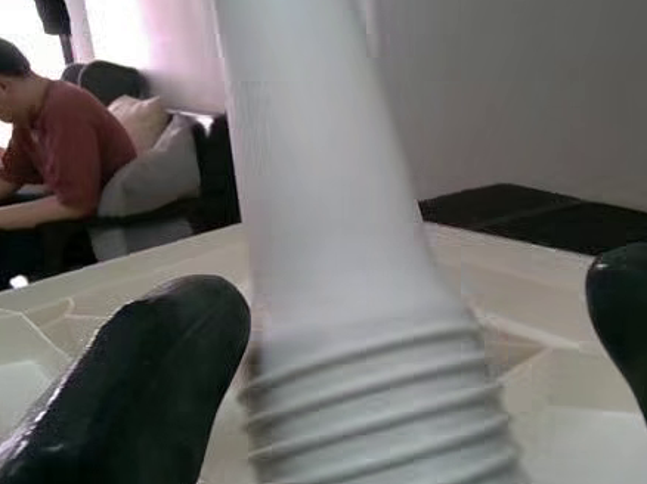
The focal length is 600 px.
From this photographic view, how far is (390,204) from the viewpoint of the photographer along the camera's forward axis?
98 millimetres

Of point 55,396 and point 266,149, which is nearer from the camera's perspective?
point 55,396

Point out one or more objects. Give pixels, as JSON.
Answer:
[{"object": "seated person", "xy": [36, 160]}]

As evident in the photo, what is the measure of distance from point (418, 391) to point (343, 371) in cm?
1.1

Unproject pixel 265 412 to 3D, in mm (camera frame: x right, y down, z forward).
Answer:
(-8, 25, 89)

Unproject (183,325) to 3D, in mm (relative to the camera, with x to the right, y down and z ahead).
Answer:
(-18, 11, 81)

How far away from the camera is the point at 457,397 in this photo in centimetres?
8.4

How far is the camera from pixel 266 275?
10.0 cm

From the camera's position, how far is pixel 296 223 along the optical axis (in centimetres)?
9.8

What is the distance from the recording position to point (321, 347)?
8.8 cm

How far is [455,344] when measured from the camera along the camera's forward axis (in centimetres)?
9.0

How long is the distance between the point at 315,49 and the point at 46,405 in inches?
2.76

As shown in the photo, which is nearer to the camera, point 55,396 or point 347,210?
point 55,396

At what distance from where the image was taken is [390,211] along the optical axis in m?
0.10

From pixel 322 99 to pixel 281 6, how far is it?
0.02m

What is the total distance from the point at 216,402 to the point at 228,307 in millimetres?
14

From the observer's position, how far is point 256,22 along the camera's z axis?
107 mm

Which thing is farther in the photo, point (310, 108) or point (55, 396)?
point (310, 108)
